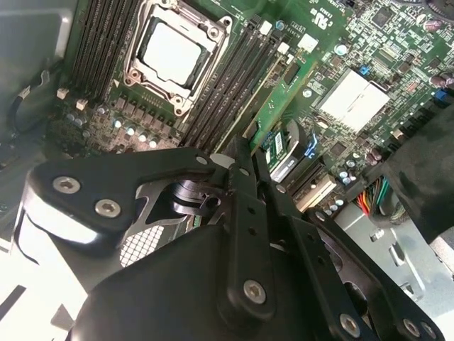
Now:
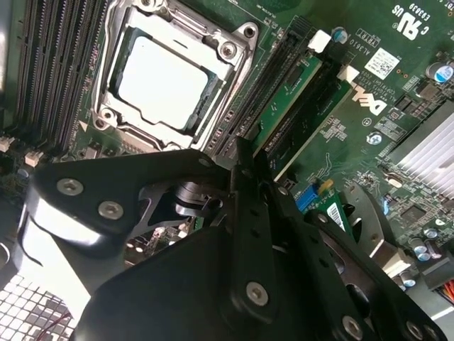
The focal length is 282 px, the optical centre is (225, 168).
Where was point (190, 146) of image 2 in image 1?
[188, 98]
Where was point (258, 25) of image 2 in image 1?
[232, 18]
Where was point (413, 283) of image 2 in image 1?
[342, 202]
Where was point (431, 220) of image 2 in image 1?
[350, 154]
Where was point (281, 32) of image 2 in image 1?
[246, 22]
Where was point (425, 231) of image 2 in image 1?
[347, 162]
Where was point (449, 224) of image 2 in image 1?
[362, 157]
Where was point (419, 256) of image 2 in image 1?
[343, 180]
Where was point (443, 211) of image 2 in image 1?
[356, 146]
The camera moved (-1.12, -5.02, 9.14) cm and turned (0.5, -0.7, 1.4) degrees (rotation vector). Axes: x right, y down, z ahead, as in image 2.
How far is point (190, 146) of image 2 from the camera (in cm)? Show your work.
In image 1: (188, 98)
Lens distortion: small
Corrected for the turn = (188, 98) rotated by (-0.5, 0.7, -1.4) degrees = (190, 102)
Disparity in y = 102 - 146 = -44 px
Pixels from centre = 102 - 168 = -66 px
Depth = (focal length * move down - pixels from centre * move ahead) / disparity = (282 * (-5.02) - (-66) * 9.14) / (-44) = (-1415.64 - (-603.24)) / (-44) = -812.4 / (-44) = 18.5 cm
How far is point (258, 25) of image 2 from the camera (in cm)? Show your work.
In image 1: (232, 18)
Lens distortion: small
Corrected for the turn = (232, 18) rotated by (-0.5, 0.7, -1.4) degrees = (232, 21)
Disparity in x = 232 - 258 = -26 px
Pixels from centre = 232 - 225 = 7 px
Depth = (focal length * move right - pixels from centre * move ahead) / disparity = (282 * (-1.12) - 7 * 9.14) / (-26) = (-315.84 - 63.98) / (-26) = -379.82 / (-26) = 14.6 cm
